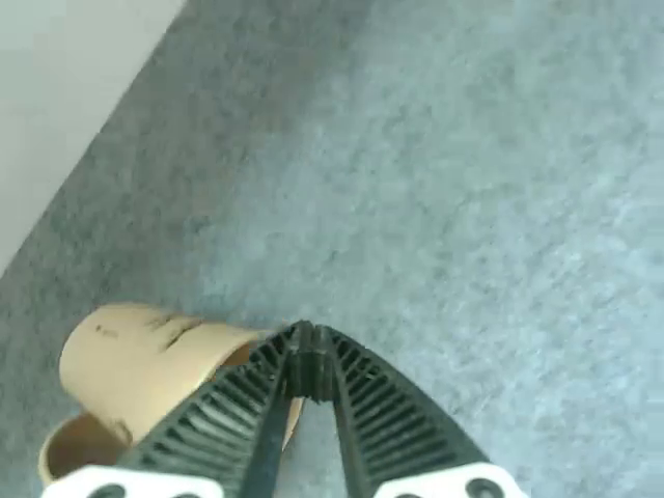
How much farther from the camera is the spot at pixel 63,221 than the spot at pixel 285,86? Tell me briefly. Just about 5.3 centimetres.
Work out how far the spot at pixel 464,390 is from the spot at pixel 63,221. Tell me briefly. Best guess: 26.4 centimetres.
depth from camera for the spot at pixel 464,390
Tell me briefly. It's roughly 19.9 centimetres from the lens.
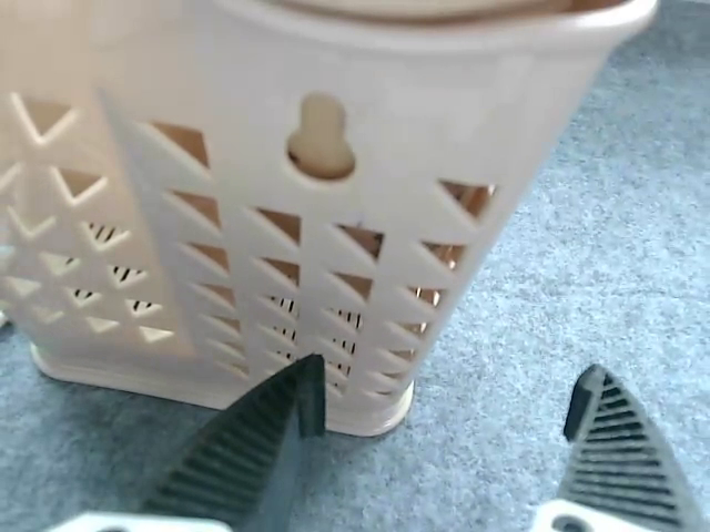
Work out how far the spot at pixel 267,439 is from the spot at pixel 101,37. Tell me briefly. Best guess: 7.0 centimetres.
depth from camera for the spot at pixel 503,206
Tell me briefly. It's roughly 8.6 centimetres from the lens.
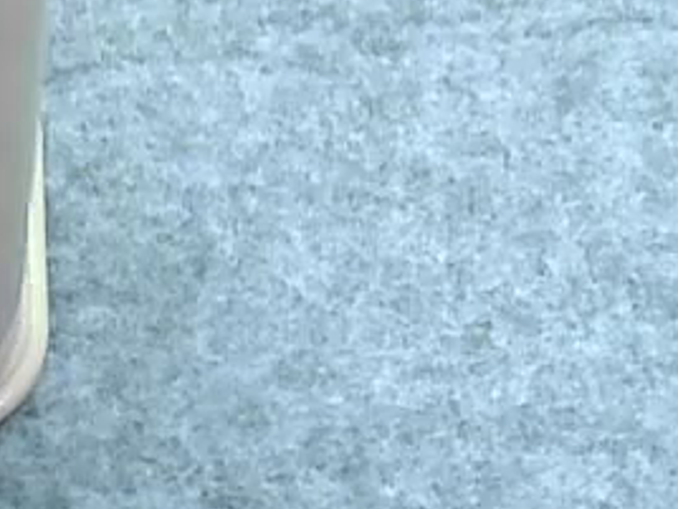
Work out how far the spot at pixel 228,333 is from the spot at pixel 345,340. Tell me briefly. Best guess: 2.0 centimetres.
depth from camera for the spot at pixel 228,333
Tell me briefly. It's roughly 18.3 centimetres from the lens.
